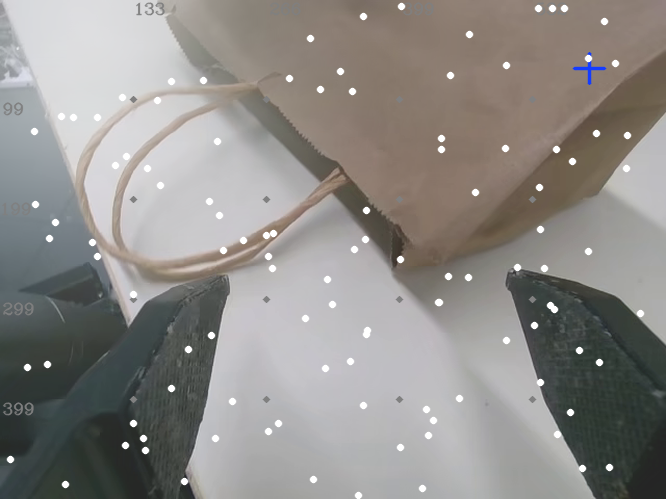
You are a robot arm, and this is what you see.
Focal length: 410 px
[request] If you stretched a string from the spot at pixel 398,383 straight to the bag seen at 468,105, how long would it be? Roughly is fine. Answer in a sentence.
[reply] The direct distance between the spot at pixel 398,383 and the bag seen at 468,105 works out to 4 inches.
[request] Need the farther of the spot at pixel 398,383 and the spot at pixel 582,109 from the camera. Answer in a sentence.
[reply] Of the spot at pixel 398,383 and the spot at pixel 582,109, the one with the larger depth is the spot at pixel 398,383.
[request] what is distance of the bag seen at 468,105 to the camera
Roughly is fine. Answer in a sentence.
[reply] The range from the camera to the bag seen at 468,105 is 6 inches.
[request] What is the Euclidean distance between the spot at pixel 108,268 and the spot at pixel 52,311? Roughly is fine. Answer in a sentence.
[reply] The Euclidean distance from the spot at pixel 108,268 to the spot at pixel 52,311 measures 10 inches.
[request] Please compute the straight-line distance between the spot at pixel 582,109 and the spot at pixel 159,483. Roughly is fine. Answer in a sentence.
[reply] The distance separating the spot at pixel 582,109 and the spot at pixel 159,483 is roughly 6 inches.
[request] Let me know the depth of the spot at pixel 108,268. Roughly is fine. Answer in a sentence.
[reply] Relative to the camera, the spot at pixel 108,268 sits at a depth of 7 inches.
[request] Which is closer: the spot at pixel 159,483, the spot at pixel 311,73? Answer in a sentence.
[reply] In the comparison between the spot at pixel 159,483 and the spot at pixel 311,73, the closer to the camera is the spot at pixel 159,483.
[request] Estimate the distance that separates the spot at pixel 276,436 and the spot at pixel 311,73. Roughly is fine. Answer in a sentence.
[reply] The direct distance between the spot at pixel 276,436 and the spot at pixel 311,73 works out to 6 inches.
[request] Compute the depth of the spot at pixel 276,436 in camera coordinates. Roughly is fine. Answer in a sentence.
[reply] The scene depth at the spot at pixel 276,436 is 5 inches.
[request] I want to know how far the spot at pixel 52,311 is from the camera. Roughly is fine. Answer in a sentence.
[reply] Along the camera's viewing axis, the spot at pixel 52,311 is 14 inches out.
